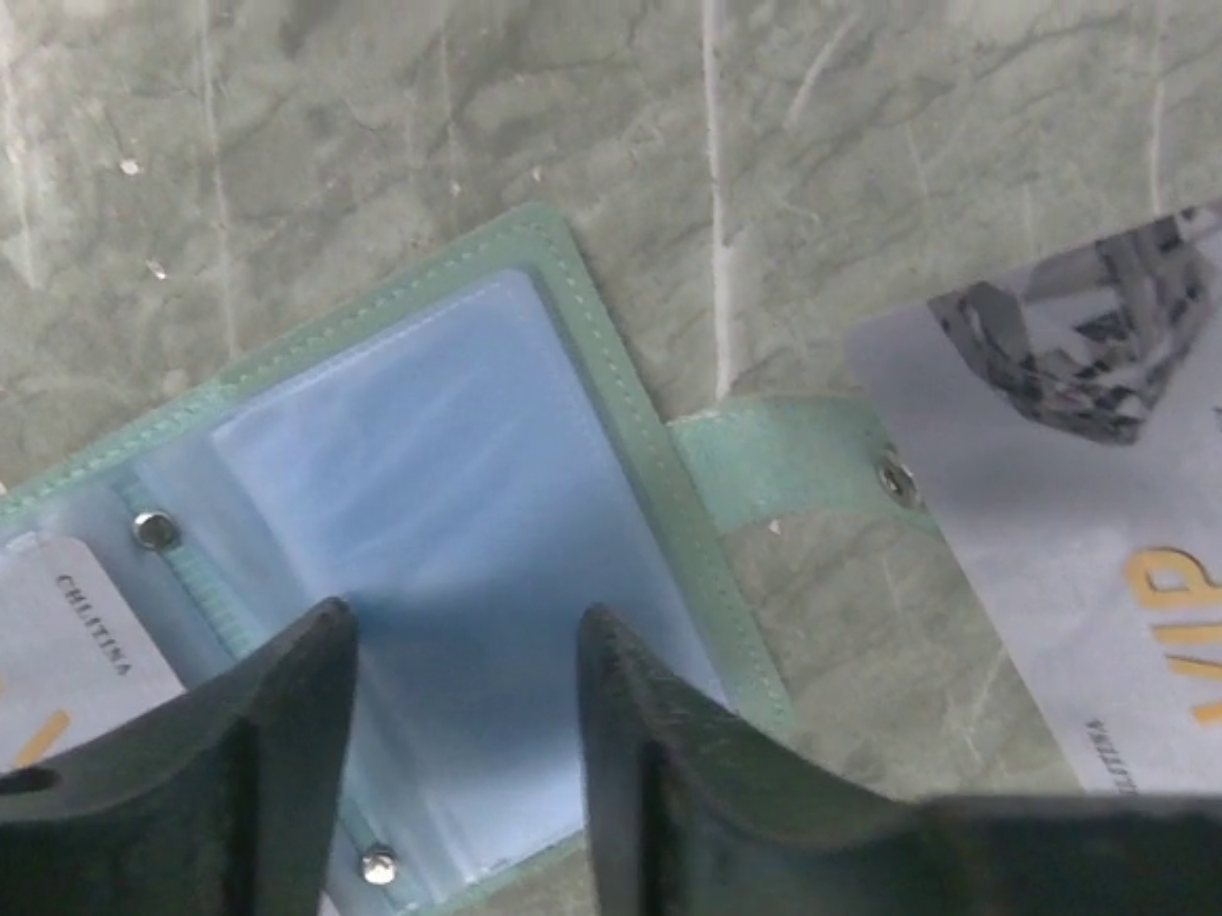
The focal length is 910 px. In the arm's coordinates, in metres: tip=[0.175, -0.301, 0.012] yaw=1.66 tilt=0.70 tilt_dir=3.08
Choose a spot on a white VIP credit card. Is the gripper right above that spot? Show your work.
White VIP credit card: pixel (3, 663)
Going straight down, the gripper lands at: (461, 609)
Error right in the picture: about -0.071 m
Error up in the picture: about -0.005 m
Picture right, in the arm's axes = (cos(yaw), sin(yaw)) = (cos(1.66), sin(1.66)) = (-0.089, 0.996)
Picture up, in the arm's axes = (-sin(yaw), cos(yaw)) = (-0.996, -0.089)
Move = error right * picture right + error up * picture up = -0.071 * (-0.089, 0.996) + (-0.005) * (-0.996, -0.089) = (0.011, -0.070) m
Goal = tip + move = (0.175, -0.301) + (0.011, -0.070) = (0.186, -0.371) m
Distance to move = sqrt(0.011^2 + (-0.070)^2) = 0.071 m
Lined up (within 0.02 m)? 0.071 >= 0.02, so no
